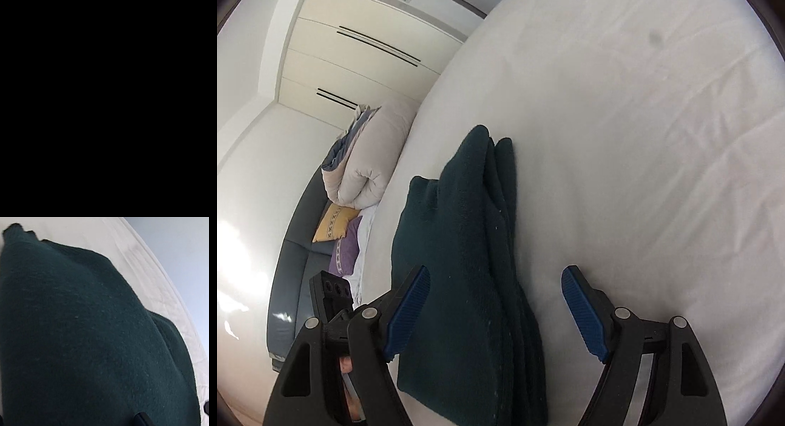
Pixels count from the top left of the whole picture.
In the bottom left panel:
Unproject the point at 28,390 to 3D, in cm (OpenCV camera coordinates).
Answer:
(-3.9, 3.5, 8.4)

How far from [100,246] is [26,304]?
0.22 meters

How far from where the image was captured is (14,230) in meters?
0.15

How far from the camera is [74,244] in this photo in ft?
0.76

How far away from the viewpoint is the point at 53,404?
0.08 metres

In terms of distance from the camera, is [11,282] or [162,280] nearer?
[11,282]

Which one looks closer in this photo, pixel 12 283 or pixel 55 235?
pixel 12 283

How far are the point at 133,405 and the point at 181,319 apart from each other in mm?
305

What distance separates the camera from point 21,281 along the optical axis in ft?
0.36

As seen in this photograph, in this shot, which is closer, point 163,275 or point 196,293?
point 163,275

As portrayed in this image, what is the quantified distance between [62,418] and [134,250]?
419mm

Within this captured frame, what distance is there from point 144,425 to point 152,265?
0.43m

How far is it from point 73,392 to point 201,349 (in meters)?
0.37

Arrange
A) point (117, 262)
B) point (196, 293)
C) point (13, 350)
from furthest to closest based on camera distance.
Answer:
point (196, 293), point (117, 262), point (13, 350)

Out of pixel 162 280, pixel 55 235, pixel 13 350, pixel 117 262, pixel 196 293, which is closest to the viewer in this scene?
pixel 13 350

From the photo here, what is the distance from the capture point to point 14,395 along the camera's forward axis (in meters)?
0.08

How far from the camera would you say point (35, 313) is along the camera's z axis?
4.01 inches

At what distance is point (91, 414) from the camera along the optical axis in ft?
0.29

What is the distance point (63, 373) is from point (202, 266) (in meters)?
1.21

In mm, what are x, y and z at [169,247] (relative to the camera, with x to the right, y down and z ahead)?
(472, -538, 1167)

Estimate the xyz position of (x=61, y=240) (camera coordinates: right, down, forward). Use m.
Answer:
(-0.049, -0.106, 0.215)

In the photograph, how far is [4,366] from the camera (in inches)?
3.62

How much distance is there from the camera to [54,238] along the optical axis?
0.682 feet
